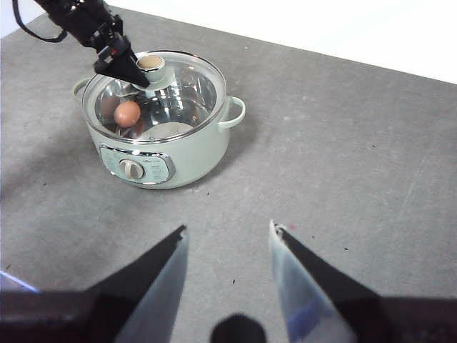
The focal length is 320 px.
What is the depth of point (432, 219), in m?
0.54
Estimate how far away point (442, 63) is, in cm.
73.9
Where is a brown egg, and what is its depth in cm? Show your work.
Pixel: (127, 111)
Endpoints: (117, 123), (136, 104)
Size in the image = √((136 − 117)² + (123 − 104)²) = 27 px
Actual size ≈ 4.9 cm
Distance from the camera = focal length × actual size / size in the image = 320 × 4.9 / 27 = 58.1 cm
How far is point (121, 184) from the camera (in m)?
0.59
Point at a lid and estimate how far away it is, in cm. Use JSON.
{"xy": [183, 98], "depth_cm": 61.4}
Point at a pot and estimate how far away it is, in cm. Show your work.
Pixel: (161, 144)
Endpoints: (97, 151), (226, 87)
Size in the image = √((226 − 97)² + (151 − 87)²) = 144 px
Actual size ≈ 23.4 cm
Distance from the camera = focal length × actual size / size in the image = 320 × 23.4 / 144 = 52.0 cm
